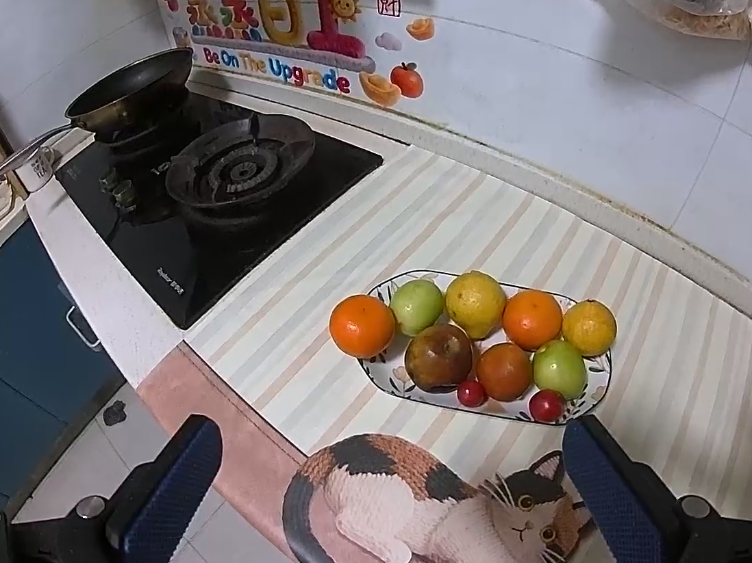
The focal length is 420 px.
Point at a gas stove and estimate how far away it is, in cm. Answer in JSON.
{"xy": [274, 202], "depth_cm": 60.1}
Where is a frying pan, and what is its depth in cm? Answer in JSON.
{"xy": [145, 87], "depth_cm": 62.3}
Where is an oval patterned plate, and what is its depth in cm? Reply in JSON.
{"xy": [385, 369], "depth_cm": 42.7}
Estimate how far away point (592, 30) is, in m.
0.37
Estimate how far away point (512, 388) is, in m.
0.37
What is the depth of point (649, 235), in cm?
50.0
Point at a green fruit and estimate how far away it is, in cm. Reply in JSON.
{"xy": [419, 301], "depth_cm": 41.9}
